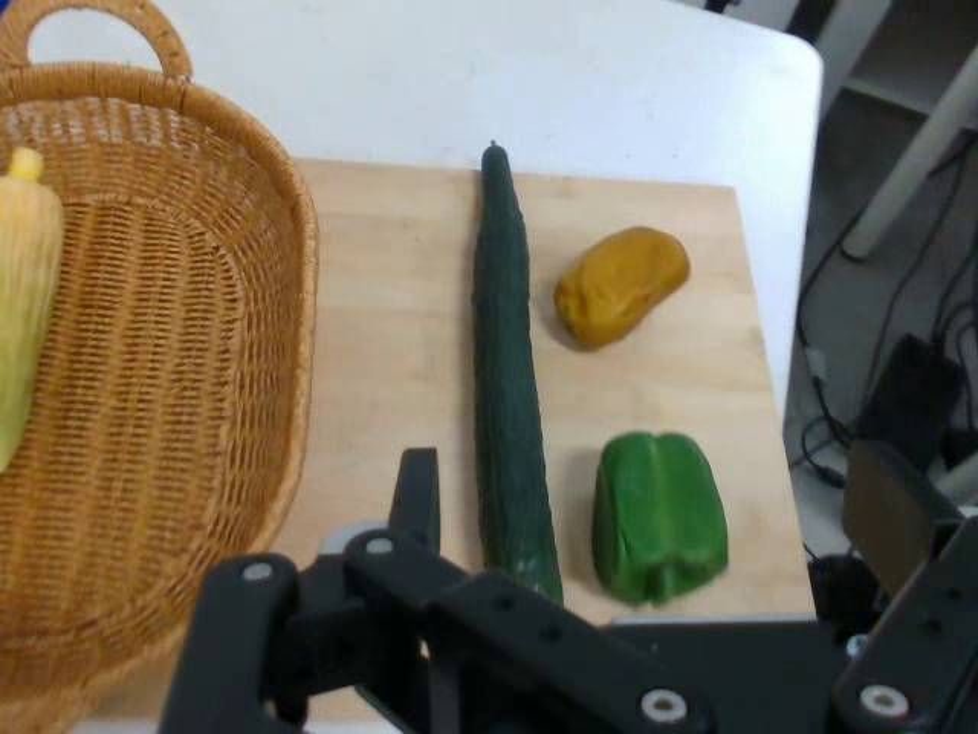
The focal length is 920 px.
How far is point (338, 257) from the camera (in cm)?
59.6
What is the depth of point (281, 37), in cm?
69.8
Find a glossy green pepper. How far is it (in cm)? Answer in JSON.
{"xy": [660, 523], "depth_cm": 47.1}
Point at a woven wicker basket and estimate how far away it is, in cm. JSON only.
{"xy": [155, 470], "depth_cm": 50.0}
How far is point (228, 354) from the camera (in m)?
0.540
